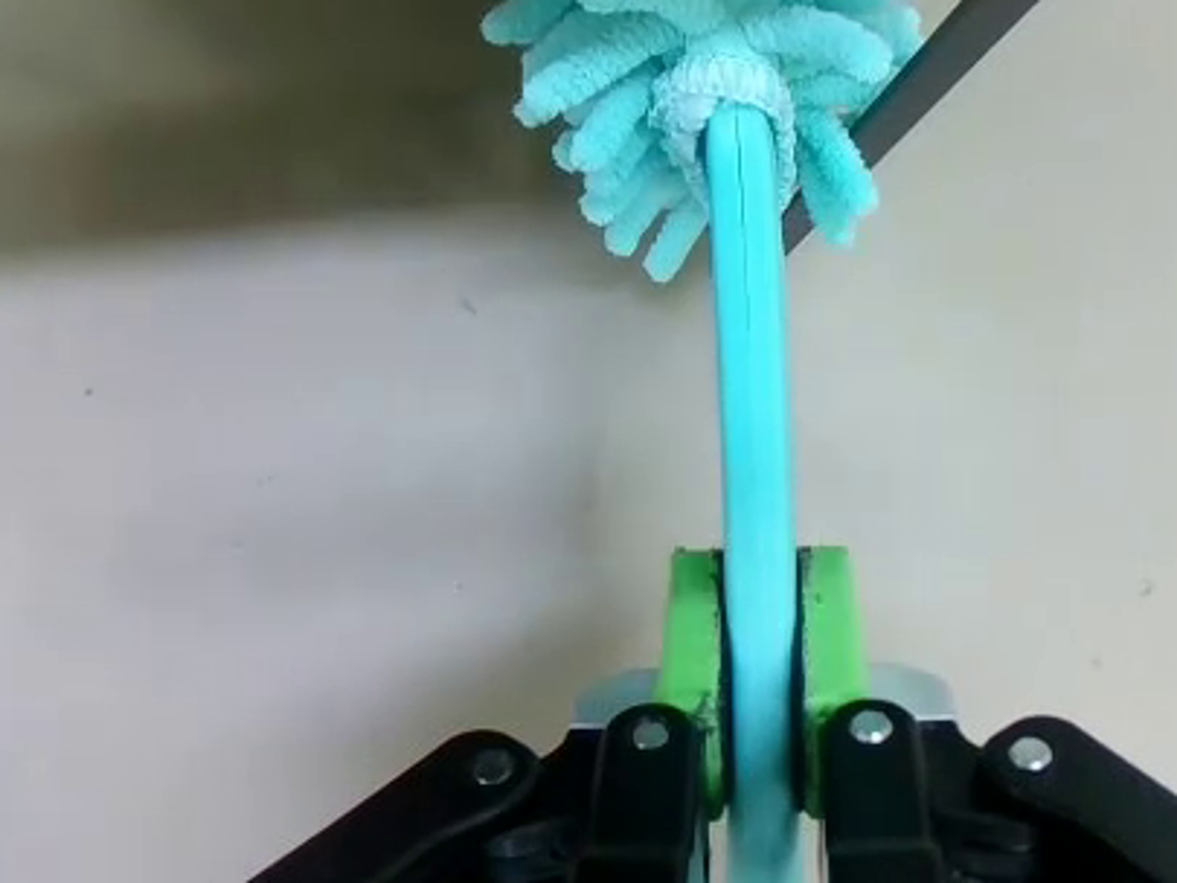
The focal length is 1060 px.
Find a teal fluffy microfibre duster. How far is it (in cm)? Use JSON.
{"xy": [666, 10], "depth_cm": 14.5}
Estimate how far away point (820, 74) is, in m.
0.151
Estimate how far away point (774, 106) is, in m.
0.140
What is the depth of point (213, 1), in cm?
25.1
